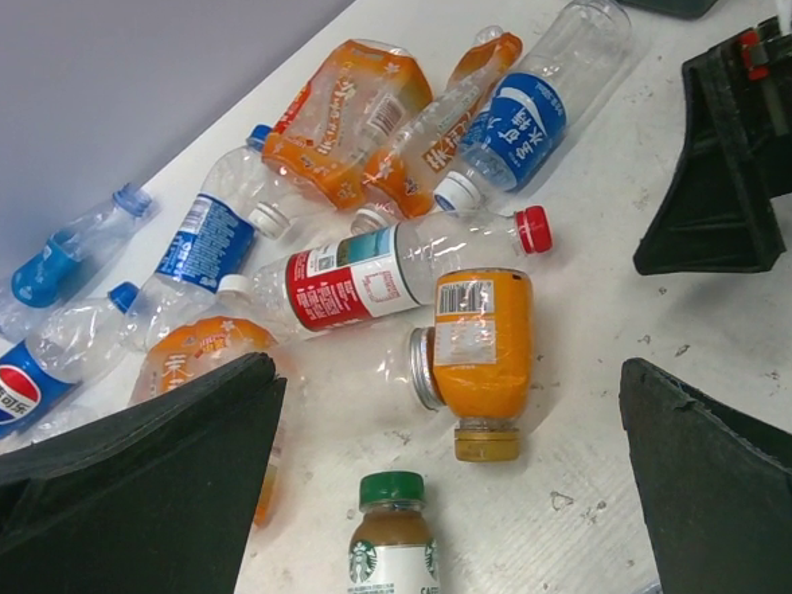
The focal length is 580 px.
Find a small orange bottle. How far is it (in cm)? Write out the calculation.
Location: (483, 301)
Edge pixels: (483, 269), (483, 461)
Size in the image = 461 - 269 = 192 px
True size ≈ 11.4 cm
Depth = focal length * true size / size in the image = 580 * 11.4 / 192 = 34.4 cm
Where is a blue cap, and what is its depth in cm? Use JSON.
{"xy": [123, 294], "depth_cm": 51.5}
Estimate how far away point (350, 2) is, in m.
0.67
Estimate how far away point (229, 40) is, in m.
0.61
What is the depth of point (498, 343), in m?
0.34
